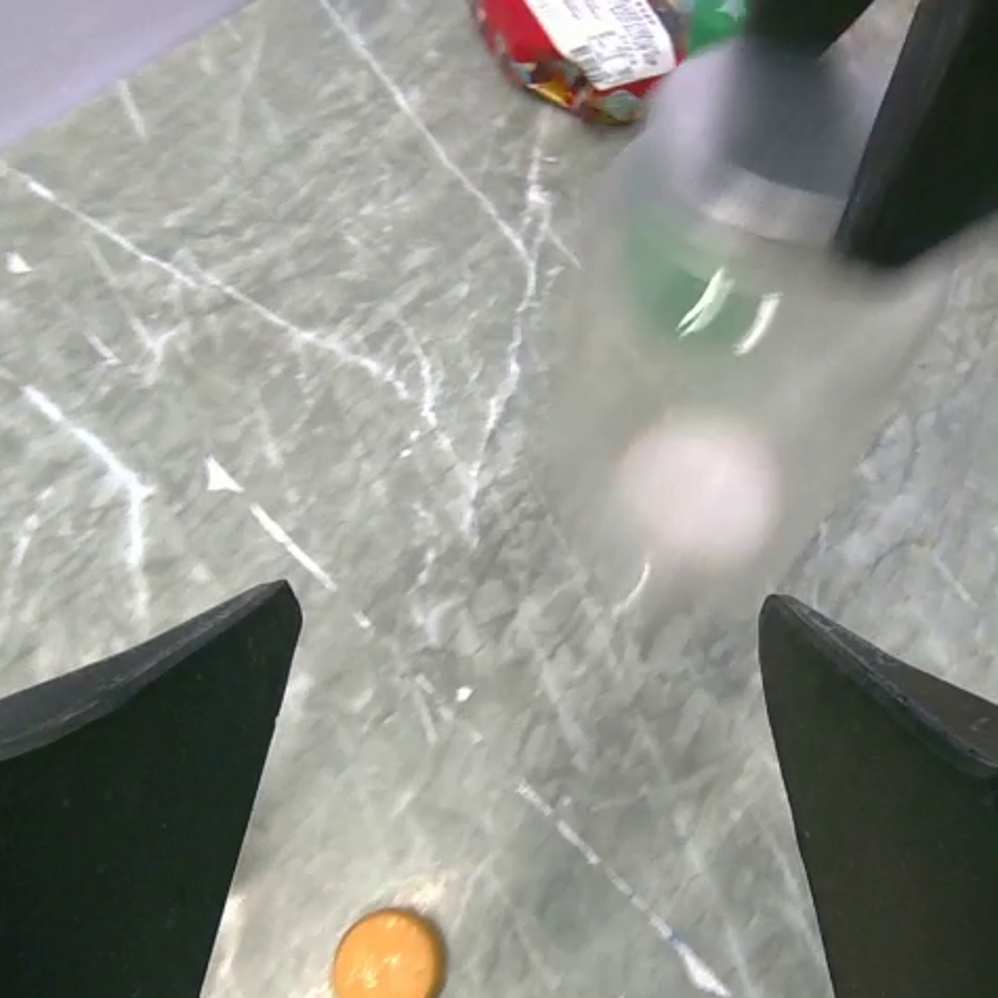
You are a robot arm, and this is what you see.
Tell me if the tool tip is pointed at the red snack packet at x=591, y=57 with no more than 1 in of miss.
no
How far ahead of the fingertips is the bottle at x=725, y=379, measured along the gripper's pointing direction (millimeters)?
Close to 36 mm.
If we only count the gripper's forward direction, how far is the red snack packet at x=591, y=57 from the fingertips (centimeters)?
About 38.4 cm, forward only.
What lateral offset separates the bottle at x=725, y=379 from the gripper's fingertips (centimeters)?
I'd say 3.7 cm to the right.
